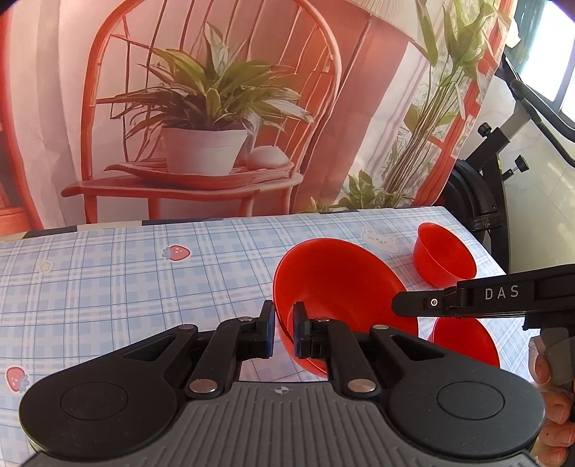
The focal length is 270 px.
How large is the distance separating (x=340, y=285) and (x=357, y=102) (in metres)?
0.391

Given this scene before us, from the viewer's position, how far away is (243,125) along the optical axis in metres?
0.398

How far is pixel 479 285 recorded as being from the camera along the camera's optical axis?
0.402 feet

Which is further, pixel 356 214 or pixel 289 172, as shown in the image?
pixel 289 172

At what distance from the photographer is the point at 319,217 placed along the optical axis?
40.6 cm

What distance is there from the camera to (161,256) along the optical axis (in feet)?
0.882

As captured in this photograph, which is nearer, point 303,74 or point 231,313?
point 231,313

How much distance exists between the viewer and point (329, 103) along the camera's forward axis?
42.3cm

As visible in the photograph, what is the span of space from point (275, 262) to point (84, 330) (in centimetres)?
21.8

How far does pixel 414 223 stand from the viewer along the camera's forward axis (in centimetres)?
46.2

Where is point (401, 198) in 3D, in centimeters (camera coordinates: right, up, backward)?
(34.5, 12.7, -71.5)

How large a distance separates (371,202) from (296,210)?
220 millimetres

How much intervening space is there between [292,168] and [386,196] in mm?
318

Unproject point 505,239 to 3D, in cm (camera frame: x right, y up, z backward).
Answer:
(70.7, 0.9, -62.9)

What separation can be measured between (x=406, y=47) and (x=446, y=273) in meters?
0.413

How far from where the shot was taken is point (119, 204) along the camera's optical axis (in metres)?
0.410

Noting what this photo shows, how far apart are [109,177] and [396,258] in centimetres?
46.9

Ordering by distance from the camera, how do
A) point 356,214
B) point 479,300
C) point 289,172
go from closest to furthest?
point 479,300 < point 356,214 < point 289,172

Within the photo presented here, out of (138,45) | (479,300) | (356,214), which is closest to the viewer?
(479,300)

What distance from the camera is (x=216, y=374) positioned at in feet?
0.207

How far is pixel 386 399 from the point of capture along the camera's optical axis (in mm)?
52

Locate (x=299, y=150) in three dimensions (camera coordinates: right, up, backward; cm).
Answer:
(3.3, 17.5, -49.1)

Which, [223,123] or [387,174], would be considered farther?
[387,174]
